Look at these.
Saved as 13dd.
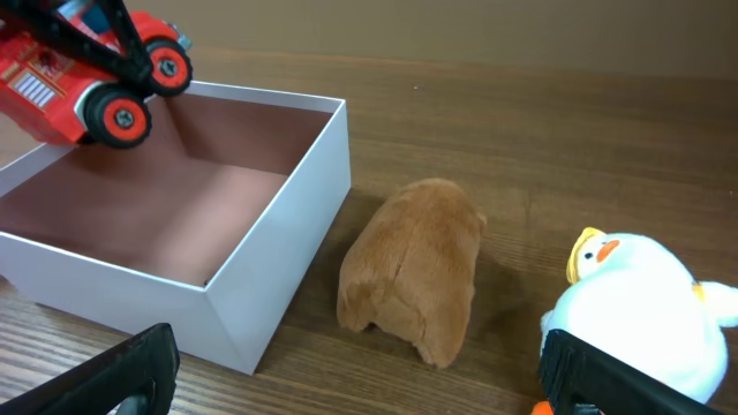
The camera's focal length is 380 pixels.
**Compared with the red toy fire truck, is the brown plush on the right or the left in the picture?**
right

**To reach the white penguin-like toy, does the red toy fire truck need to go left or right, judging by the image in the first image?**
right

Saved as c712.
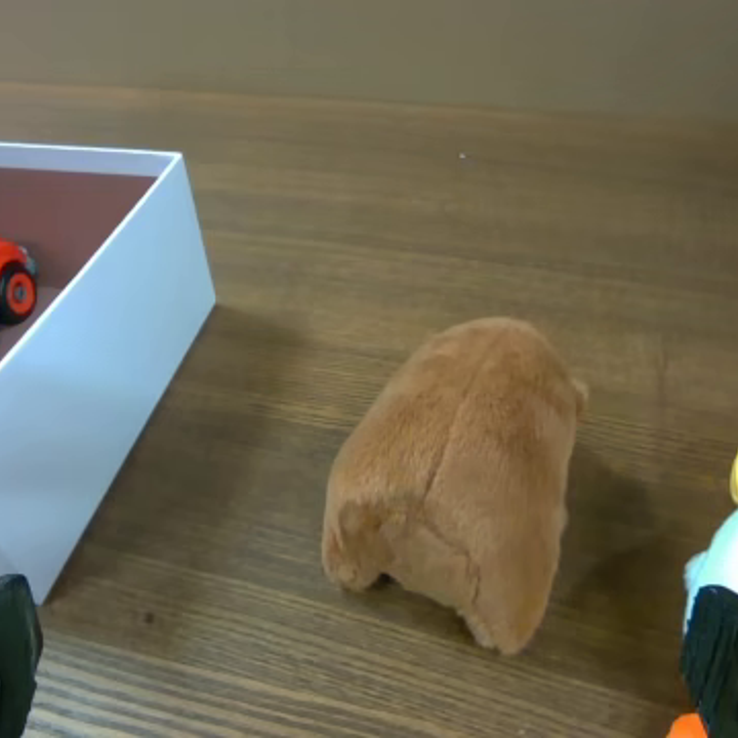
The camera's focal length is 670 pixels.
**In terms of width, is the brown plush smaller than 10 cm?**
yes

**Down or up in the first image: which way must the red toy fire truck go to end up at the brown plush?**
down

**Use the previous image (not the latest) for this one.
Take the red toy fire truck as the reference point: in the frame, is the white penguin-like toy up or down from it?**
down

